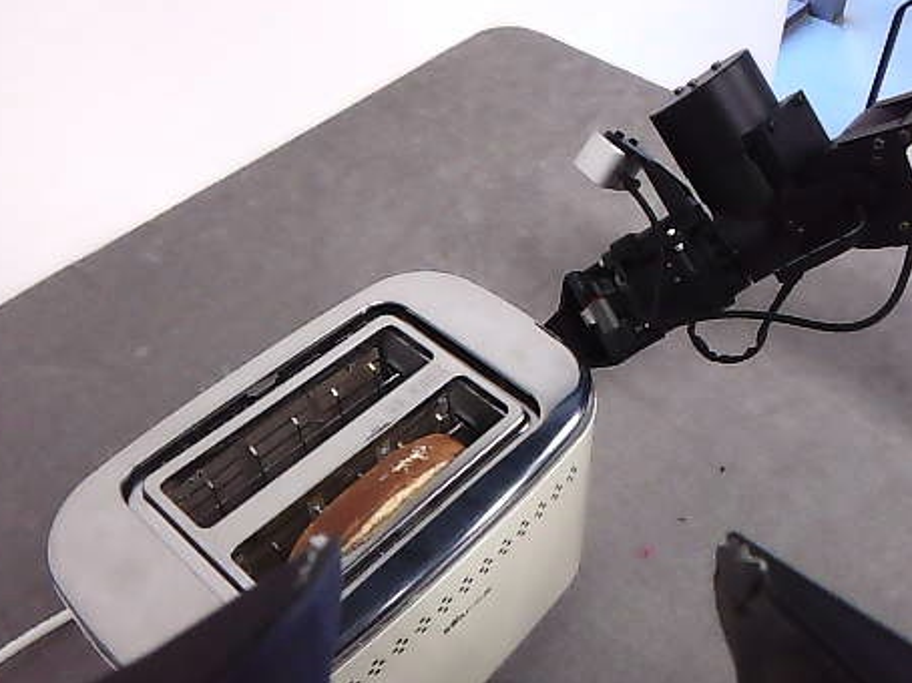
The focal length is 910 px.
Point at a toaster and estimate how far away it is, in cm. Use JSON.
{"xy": [179, 523], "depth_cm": 40.3}
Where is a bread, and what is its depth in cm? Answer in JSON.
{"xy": [380, 493], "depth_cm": 41.1}
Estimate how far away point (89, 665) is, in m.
0.549
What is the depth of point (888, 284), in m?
0.774
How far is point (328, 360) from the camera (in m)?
0.470
